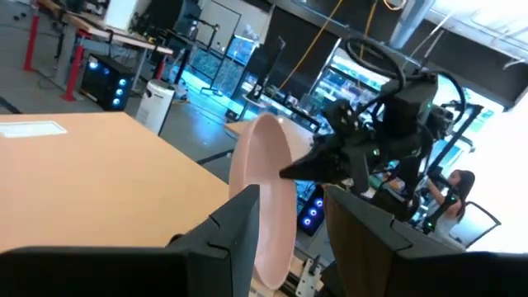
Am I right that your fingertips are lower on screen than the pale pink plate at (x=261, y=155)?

Yes.

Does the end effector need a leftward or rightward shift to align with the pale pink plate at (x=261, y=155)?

Relative to my fingers, the pale pink plate at (x=261, y=155) is on my left.

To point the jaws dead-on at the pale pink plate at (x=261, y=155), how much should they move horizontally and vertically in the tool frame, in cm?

To line the gripper up with the pale pink plate at (x=261, y=155) in its own frame, it should move 1.9 cm left and 7.4 cm down.

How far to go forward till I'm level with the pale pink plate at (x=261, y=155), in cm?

Counting only the direction the gripper points, the pale pink plate at (x=261, y=155) is ahead of the jaw tips by 24.3 cm.

